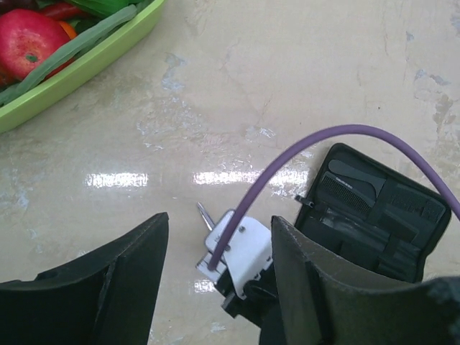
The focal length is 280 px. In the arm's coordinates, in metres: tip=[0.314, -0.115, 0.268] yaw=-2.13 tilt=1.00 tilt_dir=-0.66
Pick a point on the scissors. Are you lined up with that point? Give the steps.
Scissors: pixel (204, 214)
Where the gripper would land if lowered straight down: (199, 218)
Gap right in the image ≈ 0.008 m
Gap up in the image ≈ 0.006 m
Image right, in the arm's axes = (cos(yaw), sin(yaw)) = (cos(-2.13), sin(-2.13)) = (-0.531, -0.848)
Image up, in the arm's axes = (-sin(yaw), cos(yaw)) = (0.848, -0.531)
Move = gap right × image right + gap up × image up = 0.008 × (-0.531, -0.848) + 0.006 × (0.848, -0.531) = (0.001, -0.010) m
Goal = tip + move = (0.314, -0.115) + (0.001, -0.010) = (0.315, -0.125) m
Length of the move = √(0.001² + (-0.010)²) = 0.010 m
Lined up (within 0.02 m)? 0.010 < 0.02, so yes
